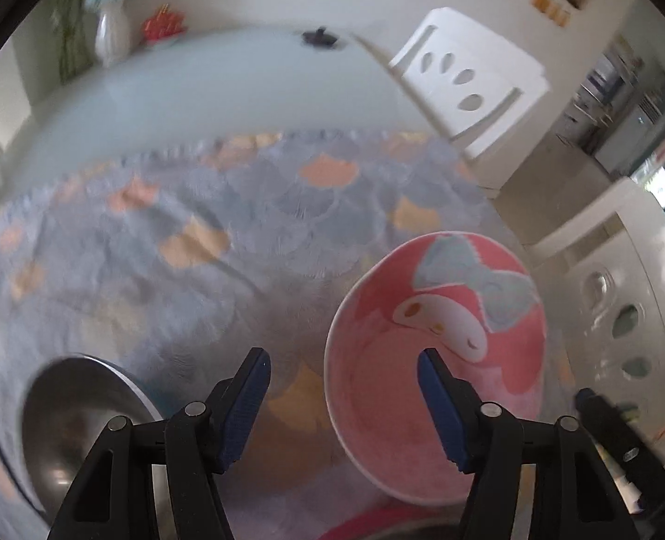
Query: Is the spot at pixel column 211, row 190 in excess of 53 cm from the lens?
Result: no
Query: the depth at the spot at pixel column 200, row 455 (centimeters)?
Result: The spot at pixel column 200, row 455 sits about 5.5 cm away.
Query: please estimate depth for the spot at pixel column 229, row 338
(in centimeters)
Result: 17.9 cm or so.
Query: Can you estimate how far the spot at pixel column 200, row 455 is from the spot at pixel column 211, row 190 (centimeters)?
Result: About 22.7 cm.
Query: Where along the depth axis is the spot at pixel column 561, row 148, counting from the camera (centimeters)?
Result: The camera is 253.1 cm from the spot at pixel column 561, row 148.
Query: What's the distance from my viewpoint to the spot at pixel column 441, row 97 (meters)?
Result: Close to 0.459 m.
